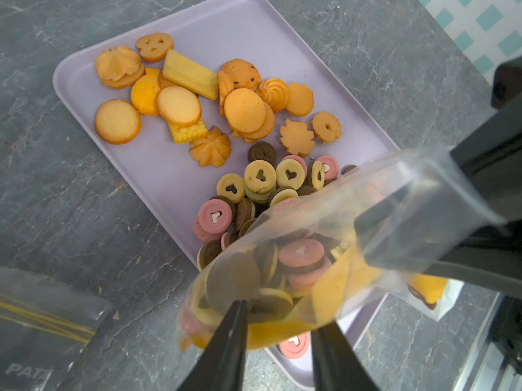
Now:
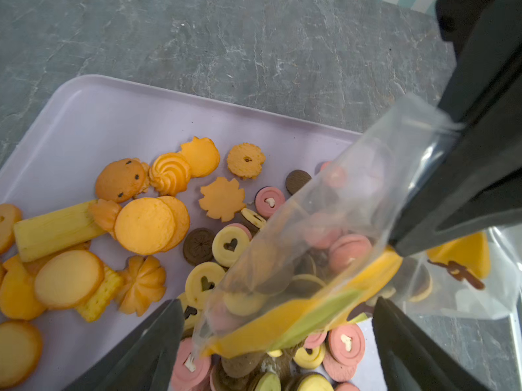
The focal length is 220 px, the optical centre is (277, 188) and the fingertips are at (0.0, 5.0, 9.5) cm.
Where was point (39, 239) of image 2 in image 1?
[177, 69]
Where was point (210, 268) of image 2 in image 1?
[269, 167]
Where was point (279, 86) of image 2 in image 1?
[380, 98]
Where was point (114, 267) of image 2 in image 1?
[205, 123]
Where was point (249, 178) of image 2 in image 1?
[321, 140]
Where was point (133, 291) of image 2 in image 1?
[207, 146]
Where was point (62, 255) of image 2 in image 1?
[183, 89]
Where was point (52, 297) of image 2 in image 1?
[166, 107]
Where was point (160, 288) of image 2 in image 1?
[222, 160]
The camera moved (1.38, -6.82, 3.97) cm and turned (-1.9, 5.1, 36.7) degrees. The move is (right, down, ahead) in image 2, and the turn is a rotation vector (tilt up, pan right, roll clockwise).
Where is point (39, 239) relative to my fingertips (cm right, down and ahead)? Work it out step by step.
Same point in image 1: (177, 69)
Lens distortion: small, but non-square pixels can throw off triangulation
Estimated depth ≈ 16.9 cm
Right of the camera ≈ -18.3 cm
Down from the camera ≈ 3.7 cm
From the fingertips = (right, down, depth) - fingertips = (-18.3, 3.7, 16.9) - (0.0, 5.0, 9.5) = (-18.3, -1.3, 7.4) cm
Between the fingers? no
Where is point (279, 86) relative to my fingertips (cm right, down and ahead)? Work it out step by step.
Same point in image 1: (380, 98)
Lens distortion: small
Without the rotation = (380, 98) rotated by (1.9, -5.1, -36.7) degrees = (285, 54)
Disparity in y = 54 - 86 = -32 px
Pixels from centre = 54 - 188 = -134 px
Depth = (focal length × move down - pixels from centre × move ahead) / disparity = (220 × (-6.82) - (-134) × 3.97) / (-32) = (-1500.4 - (-531.98)) / (-32) = -968.42 / (-32) = 30.3 cm
Right of the camera ≈ 0.4 cm
Down from the camera ≈ -13.2 cm
From the fingertips = (right, down, depth) - fingertips = (0.4, -13.2, 30.3) - (0.0, 5.0, 9.5) = (0.4, -18.2, 20.8) cm
Between the fingers? no
